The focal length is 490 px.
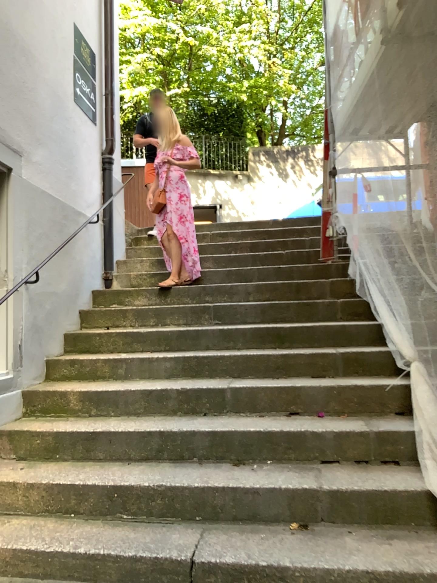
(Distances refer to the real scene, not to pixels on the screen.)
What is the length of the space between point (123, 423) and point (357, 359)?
157 centimetres

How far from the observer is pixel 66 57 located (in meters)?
4.01

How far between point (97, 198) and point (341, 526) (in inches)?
146

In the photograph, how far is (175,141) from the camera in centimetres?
448

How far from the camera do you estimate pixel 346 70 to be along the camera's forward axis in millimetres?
4051

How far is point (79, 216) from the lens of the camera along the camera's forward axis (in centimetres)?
427

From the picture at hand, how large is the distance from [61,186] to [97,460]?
218 cm

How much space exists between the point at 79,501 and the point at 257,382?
122 cm

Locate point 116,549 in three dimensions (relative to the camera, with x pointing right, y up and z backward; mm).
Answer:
(-436, -1092, -2064)

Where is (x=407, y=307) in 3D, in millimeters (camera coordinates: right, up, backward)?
(1062, -100, -2764)

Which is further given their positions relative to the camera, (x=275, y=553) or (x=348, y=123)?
(x=348, y=123)

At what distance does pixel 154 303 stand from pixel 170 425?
1660 mm

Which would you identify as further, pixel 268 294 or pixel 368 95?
pixel 268 294

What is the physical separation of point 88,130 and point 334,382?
128 inches

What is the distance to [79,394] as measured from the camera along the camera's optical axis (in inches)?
123

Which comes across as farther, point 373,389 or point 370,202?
point 370,202

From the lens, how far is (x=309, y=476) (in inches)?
91.2

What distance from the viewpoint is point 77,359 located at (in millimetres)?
3535

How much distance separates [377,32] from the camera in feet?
9.97

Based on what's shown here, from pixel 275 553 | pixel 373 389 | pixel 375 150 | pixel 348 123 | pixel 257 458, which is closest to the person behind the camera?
pixel 275 553

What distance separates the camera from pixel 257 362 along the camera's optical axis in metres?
3.32

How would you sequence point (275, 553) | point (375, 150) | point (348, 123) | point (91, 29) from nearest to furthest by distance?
point (275, 553) → point (375, 150) → point (348, 123) → point (91, 29)

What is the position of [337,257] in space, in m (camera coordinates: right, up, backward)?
(1.14, 0.31, -4.73)
